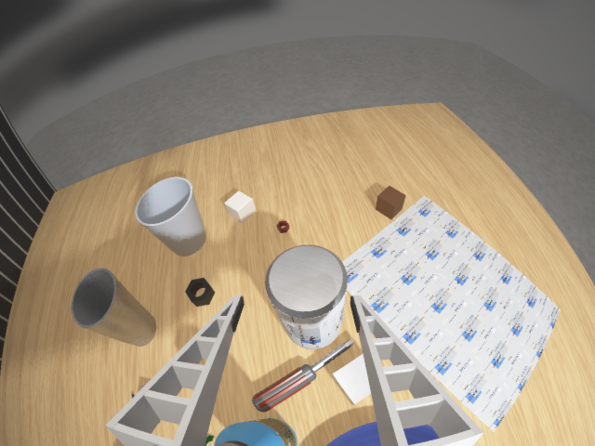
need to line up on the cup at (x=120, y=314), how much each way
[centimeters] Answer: 19.2 centimetres to the left, then 6.3 centimetres down
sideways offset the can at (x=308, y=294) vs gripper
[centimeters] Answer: 0.8 centimetres to the right
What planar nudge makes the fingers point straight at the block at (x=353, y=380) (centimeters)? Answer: 5.1 centimetres to the right, then 11.3 centimetres down
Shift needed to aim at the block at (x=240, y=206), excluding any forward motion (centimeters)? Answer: 8.9 centimetres to the left, then 0.1 centimetres up
